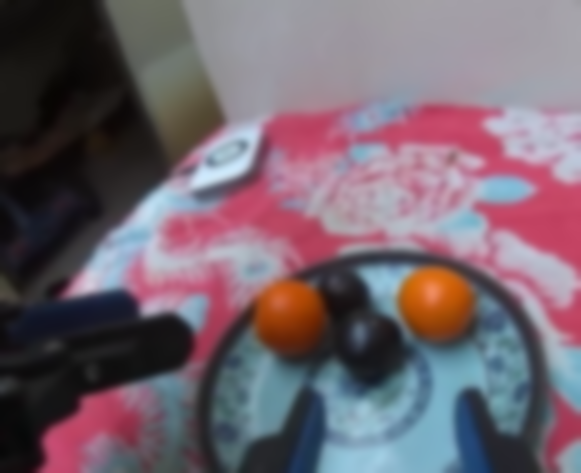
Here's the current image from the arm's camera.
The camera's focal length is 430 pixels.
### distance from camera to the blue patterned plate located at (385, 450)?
Approximately 14.4 centimeters.

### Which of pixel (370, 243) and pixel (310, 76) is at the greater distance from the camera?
The more distant is pixel (310, 76).

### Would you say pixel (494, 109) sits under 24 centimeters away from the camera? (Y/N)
N

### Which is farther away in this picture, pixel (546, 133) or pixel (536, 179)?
That would be pixel (546, 133).

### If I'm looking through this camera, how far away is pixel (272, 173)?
Approximately 35.6 centimeters.

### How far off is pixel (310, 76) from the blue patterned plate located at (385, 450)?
Somewhere around 35.4 centimeters.

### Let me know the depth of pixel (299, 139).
39.3 centimeters from the camera.

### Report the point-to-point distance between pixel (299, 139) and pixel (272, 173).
It's about 5.7 centimeters.

